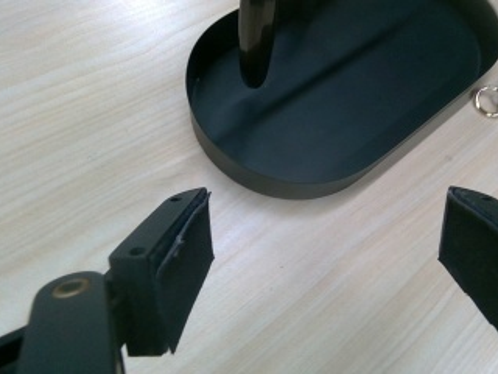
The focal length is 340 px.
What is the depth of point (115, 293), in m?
0.065
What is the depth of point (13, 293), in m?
0.182
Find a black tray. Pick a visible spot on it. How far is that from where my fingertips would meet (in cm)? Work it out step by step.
Where the fingertips would meet: pixel (324, 206), depth ≈ 11.2 cm
Black tray: pixel (377, 58), depth ≈ 29.4 cm
Ahead = object depth − fingertip depth = 29.4 − 11.2 = 18.2 cm
Right of the fingertips ≈ 6.3 cm
Down from the fingertips ≈ -11.8 cm
Distance = √(ahead² + right² + down²) = √(18.2² + 6.3² + (-11.8)²) = 22.6 cm
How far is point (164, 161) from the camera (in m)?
0.227
